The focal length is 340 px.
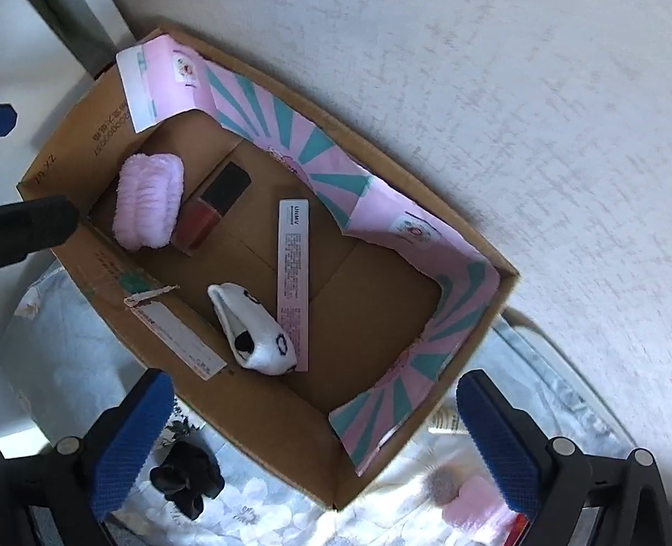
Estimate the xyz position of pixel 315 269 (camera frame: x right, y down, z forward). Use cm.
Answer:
(-1.8, -0.3, 28.4)

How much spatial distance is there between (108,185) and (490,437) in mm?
355

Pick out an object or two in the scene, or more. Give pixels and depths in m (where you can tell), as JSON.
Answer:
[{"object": "black scrunchie", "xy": [187, 478]}, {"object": "cardboard box", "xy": [59, 159], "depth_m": 0.204}, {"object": "torn tape strip", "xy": [172, 327]}, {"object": "long pink carton", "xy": [293, 276]}]

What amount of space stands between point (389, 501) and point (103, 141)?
0.414 metres

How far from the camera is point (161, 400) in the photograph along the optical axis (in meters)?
0.085

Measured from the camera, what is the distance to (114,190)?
27.5 cm

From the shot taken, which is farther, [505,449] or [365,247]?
[365,247]

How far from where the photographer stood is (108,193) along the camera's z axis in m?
0.274

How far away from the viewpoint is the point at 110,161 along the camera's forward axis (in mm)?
257

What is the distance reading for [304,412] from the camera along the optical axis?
9.68 inches

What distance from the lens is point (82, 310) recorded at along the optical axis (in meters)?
0.267

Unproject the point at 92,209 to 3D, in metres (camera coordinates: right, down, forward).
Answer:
(-0.240, -0.063, 0.269)

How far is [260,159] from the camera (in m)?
0.298

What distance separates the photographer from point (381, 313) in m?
0.284

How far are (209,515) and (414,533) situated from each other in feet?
0.646

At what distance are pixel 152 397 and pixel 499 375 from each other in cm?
29.8

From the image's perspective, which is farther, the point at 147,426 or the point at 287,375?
the point at 287,375
